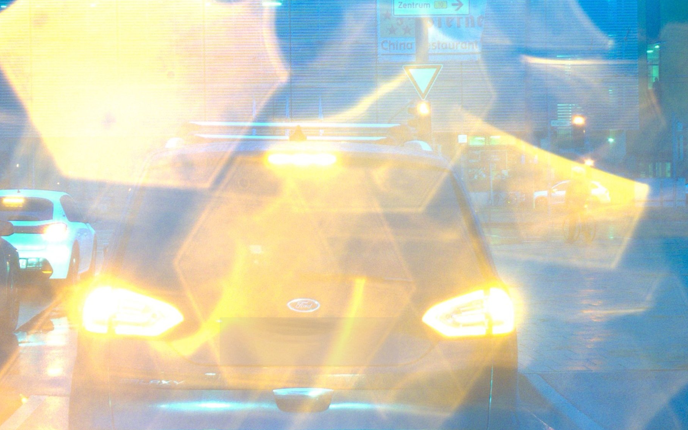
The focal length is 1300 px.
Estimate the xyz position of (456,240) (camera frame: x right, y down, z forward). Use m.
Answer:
(0.41, 0.09, 4.73)

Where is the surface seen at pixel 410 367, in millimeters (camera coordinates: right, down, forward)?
(237, 541, 4676)

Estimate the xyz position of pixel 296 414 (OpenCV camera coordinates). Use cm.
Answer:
(-17, 71, 469)

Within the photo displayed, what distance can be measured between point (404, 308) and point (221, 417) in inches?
30.1

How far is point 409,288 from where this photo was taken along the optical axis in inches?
187

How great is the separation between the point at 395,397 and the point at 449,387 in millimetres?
196

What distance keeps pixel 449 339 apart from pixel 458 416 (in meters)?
0.32

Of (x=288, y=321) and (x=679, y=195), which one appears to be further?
(x=679, y=195)

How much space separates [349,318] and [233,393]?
0.50m

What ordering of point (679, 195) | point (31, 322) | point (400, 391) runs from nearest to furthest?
point (400, 391), point (31, 322), point (679, 195)

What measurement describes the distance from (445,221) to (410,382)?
2.02ft

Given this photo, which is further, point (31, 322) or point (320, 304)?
point (31, 322)

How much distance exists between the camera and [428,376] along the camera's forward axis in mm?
4727

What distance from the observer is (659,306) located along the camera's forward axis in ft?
48.4

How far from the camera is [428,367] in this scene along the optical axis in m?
4.78

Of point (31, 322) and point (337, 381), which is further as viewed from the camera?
point (31, 322)

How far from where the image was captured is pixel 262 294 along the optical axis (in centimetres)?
466

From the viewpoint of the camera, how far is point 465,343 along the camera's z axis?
4.87 meters

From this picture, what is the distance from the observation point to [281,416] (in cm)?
471

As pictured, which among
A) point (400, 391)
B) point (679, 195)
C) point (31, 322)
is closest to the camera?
point (400, 391)

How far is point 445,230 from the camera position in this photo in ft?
15.5

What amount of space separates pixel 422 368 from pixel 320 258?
534 mm

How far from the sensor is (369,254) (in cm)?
474
